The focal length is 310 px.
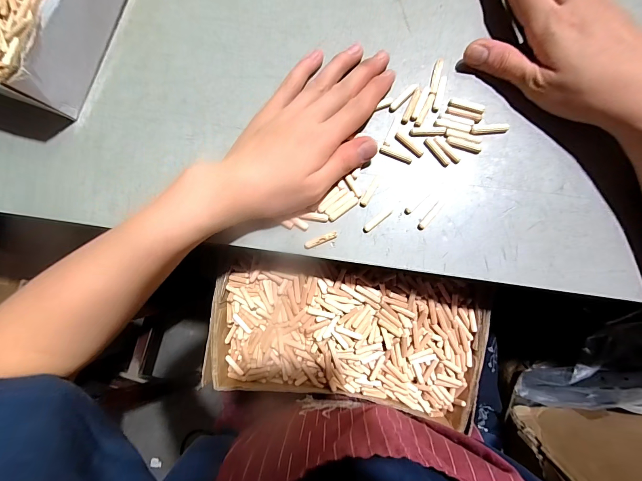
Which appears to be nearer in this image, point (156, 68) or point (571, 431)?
point (156, 68)

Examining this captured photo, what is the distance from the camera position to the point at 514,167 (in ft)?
0.840

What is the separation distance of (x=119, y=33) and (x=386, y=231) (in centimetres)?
32.0

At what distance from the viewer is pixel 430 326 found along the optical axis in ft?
1.113

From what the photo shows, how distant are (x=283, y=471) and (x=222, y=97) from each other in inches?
11.89

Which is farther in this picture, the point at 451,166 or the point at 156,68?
the point at 156,68

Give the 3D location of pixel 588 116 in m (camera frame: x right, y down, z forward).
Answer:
(0.200, -0.093, 0.230)

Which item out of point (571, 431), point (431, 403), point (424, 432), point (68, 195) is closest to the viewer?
point (424, 432)

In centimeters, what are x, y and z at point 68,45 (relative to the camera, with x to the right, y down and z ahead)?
(-21.4, -16.6, 26.2)

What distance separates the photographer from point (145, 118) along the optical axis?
0.291 m

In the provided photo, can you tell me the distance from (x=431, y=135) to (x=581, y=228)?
14.1cm

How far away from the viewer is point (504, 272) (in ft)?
0.828

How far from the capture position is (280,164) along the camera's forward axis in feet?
0.766

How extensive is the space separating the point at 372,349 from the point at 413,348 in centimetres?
4.6

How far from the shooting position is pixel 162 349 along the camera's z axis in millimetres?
1051

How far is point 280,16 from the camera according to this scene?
286 millimetres

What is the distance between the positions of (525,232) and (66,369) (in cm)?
37.3

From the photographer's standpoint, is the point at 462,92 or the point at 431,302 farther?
the point at 431,302

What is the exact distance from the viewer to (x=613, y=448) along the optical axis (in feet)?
1.518

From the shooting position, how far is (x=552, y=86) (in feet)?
0.762

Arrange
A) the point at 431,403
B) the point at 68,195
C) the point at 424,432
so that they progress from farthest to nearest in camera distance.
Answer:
1. the point at 431,403
2. the point at 68,195
3. the point at 424,432

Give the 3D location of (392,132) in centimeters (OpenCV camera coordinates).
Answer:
(6.2, -9.4, 26.8)

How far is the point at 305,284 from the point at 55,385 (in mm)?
209
